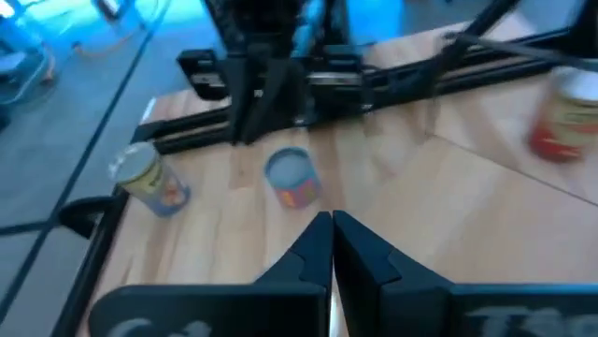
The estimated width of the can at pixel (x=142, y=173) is 5.9 centimeters.
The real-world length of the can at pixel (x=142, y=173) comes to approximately 11.4 centimeters.
